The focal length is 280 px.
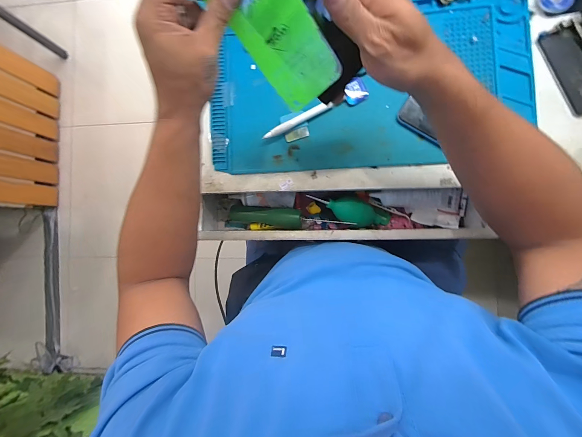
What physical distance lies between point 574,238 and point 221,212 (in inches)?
20.15

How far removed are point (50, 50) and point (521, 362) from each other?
1.882 m

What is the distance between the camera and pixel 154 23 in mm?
255

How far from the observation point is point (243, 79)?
45.5cm

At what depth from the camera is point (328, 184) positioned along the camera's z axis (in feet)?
1.440

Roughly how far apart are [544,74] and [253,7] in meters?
0.418

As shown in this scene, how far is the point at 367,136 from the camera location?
0.429 meters

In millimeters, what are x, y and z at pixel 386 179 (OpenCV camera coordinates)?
(144, -59, 427)

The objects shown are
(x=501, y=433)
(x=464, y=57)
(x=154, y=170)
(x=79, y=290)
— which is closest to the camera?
(x=501, y=433)

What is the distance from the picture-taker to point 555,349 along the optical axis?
0.227 metres

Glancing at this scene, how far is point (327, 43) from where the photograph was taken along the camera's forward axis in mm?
273

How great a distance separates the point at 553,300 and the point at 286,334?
245 millimetres

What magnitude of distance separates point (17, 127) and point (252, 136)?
4.258 feet

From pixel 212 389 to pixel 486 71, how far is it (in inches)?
20.93

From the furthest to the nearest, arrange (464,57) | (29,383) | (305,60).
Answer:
(29,383)
(464,57)
(305,60)

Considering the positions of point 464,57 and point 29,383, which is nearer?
point 464,57

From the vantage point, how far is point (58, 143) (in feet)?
4.323

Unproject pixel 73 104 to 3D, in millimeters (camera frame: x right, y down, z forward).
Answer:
(-1022, -534, 1332)

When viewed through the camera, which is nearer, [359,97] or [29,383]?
[359,97]

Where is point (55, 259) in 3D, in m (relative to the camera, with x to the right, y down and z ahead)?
(-1.135, 0.197, 1.363)

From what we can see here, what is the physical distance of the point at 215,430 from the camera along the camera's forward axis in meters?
0.207

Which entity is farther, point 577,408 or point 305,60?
point 305,60

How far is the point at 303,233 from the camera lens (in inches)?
18.09
